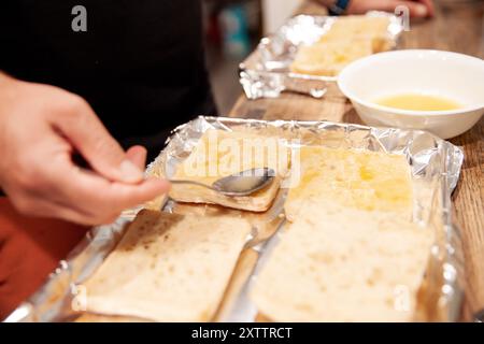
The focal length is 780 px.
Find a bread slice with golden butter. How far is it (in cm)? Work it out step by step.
Position in the image: (343, 268)
Opposite edges: (257, 281), (429, 253)
Size in pixels = sqrt((429 - 257)^2 + (281 - 253)^2) = 174 px
Actual size ≈ 11.3 cm
Distance = focal length * actual size / size in pixels = 780 * 11.3 / 174 = 50.7 cm
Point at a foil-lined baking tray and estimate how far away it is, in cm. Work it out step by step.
Position in the image: (265, 237)
Opposite edges: (6, 320), (455, 185)
Size in pixels = sqrt((455 - 6)^2 + (320 - 185)^2) = 469 px
Actual size ≈ 34.2 cm
Distance = focal length * actual size / size in pixels = 780 * 34.2 / 469 = 56.9 cm
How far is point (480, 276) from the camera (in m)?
0.530
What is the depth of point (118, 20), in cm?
72.4
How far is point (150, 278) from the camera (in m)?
0.524
